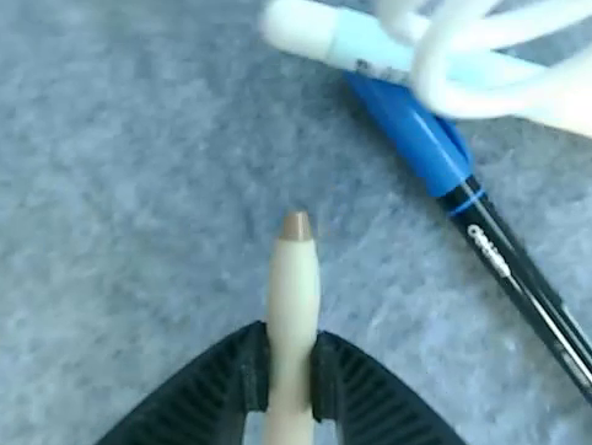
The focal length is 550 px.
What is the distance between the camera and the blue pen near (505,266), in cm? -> 14.4
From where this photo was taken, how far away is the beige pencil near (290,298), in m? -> 0.121
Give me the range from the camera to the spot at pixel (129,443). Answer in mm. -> 90
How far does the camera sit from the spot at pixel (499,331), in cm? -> 15.2
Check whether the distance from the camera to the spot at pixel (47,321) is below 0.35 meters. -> yes
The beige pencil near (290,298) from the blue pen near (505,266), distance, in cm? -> 6.1
